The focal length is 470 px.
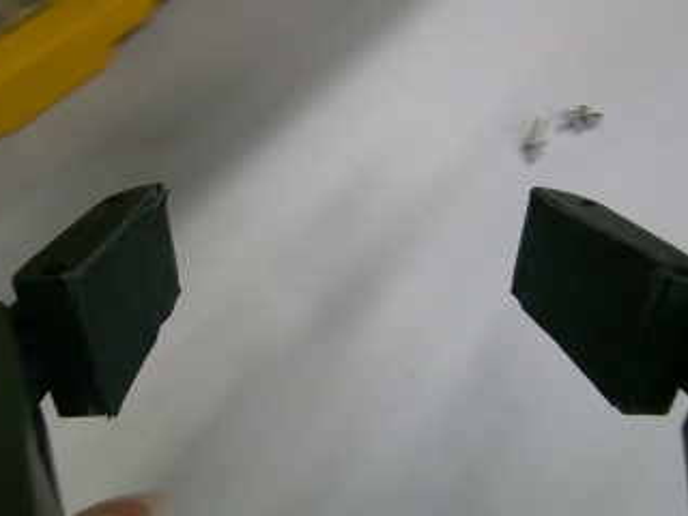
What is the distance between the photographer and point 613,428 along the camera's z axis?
0.17 m

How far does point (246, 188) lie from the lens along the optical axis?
18.2 cm

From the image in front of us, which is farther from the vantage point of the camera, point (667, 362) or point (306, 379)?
point (306, 379)

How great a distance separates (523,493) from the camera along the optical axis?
0.514ft

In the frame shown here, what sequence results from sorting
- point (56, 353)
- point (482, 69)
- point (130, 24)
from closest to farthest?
point (56, 353), point (130, 24), point (482, 69)

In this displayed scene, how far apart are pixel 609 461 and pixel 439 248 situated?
0.09 meters

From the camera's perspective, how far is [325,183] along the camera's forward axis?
186 mm

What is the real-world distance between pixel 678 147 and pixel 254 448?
0.21m

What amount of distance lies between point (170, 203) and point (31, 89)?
0.07 metres

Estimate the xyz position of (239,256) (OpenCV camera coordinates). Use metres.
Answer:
(-0.039, 0.000, 0.172)

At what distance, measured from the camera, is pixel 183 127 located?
187 mm

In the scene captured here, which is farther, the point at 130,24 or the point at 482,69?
the point at 482,69

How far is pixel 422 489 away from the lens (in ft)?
0.50

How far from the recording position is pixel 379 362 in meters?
0.17

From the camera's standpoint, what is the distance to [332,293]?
0.17 meters

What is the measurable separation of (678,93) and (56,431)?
28.7 cm

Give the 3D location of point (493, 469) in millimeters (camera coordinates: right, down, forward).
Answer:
(50, 71, 158)

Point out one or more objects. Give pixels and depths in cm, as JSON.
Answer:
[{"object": "screws", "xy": [588, 117], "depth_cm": 20.6}, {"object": "counter", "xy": [338, 323], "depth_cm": 16.8}]
